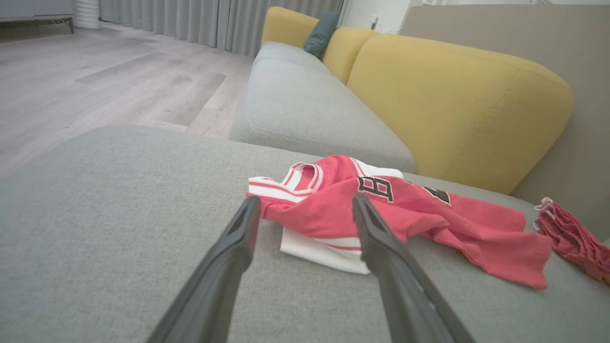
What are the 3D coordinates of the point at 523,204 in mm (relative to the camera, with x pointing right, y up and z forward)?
(558, -59, 571)

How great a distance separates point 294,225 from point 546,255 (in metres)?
0.336

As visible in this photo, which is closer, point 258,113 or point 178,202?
point 178,202

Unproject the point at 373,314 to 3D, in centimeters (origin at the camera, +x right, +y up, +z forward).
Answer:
(6.3, -12.3, 21.2)

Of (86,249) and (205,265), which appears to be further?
(86,249)

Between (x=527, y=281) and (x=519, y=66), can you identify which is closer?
(x=527, y=281)

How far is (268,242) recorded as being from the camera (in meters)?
0.246

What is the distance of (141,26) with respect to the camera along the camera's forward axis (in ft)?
9.907

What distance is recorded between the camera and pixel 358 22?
2401 mm

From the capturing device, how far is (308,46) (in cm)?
223.0

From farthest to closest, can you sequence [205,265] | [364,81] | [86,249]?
[364,81] > [86,249] > [205,265]

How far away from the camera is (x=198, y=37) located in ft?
10.454

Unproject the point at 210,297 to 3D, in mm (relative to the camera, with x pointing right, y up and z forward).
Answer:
(-25, -31, 60)

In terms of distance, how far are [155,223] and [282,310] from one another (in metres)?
0.153

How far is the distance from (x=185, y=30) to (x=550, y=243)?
13.367 feet

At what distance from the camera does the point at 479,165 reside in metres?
0.656

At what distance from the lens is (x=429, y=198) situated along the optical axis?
0.980 feet

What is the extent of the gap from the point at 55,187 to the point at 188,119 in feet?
3.702

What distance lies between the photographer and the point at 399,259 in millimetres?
72

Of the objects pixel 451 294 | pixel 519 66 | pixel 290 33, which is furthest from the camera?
pixel 290 33

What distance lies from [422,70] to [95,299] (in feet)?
3.350

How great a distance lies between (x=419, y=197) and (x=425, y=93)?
654 millimetres

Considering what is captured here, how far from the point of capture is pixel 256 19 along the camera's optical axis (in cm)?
315.6
